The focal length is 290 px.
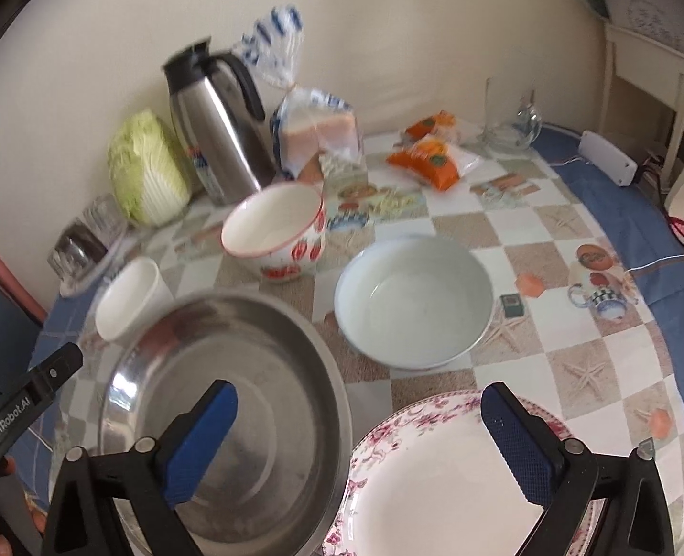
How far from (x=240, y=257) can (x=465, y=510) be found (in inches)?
10.80

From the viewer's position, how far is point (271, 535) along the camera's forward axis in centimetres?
13.3

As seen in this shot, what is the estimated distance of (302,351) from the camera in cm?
19.3

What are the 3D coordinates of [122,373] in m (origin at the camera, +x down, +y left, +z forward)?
(0.082, 0.203, 0.202)

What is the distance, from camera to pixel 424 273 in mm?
233

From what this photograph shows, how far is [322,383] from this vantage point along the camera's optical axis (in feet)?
0.573

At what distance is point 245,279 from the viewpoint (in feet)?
1.072

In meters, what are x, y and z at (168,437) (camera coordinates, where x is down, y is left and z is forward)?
(0.046, 0.052, 0.066)

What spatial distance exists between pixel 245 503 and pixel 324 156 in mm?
403

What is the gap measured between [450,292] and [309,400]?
0.135 metres

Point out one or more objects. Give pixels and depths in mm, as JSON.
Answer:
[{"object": "floral plate", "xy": [438, 495], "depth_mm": 149}]

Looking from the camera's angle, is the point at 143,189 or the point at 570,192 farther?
the point at 143,189

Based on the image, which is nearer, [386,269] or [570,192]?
[386,269]

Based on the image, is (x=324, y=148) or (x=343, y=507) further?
(x=324, y=148)

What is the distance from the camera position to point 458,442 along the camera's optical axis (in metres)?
0.167

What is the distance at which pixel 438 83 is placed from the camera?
0.423 metres

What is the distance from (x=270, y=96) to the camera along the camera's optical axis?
35.0cm

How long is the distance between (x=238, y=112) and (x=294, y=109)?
0.096 meters
